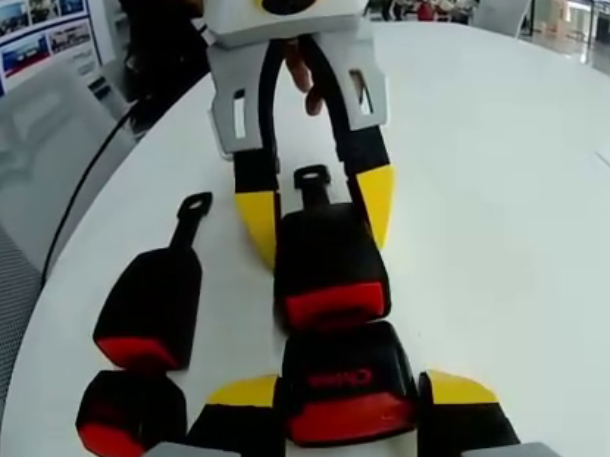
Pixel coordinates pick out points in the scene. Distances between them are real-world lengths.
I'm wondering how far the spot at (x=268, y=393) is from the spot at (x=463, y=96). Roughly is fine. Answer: 17 inches
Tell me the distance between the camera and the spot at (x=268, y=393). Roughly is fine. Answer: 4 inches
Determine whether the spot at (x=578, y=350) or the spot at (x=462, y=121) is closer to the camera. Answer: the spot at (x=578, y=350)
